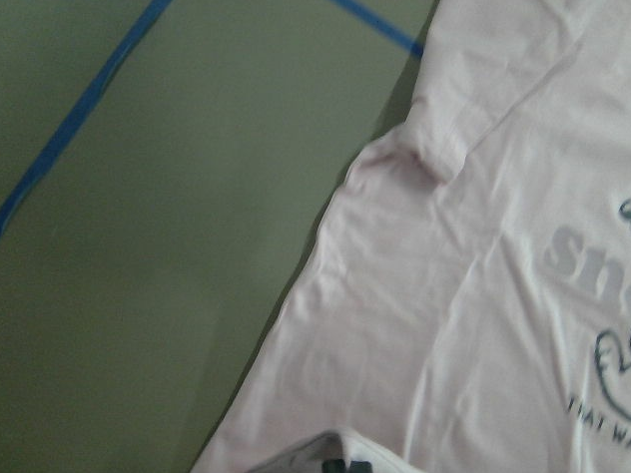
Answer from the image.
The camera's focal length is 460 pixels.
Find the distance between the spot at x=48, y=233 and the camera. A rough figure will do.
About 11 in.
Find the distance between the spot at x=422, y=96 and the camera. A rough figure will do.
About 13 in.
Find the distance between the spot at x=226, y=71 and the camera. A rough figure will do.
About 12 in.
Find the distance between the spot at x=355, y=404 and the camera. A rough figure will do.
About 11 in.
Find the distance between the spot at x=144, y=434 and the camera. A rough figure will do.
About 10 in.
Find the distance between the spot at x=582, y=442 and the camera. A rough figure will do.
About 12 in.
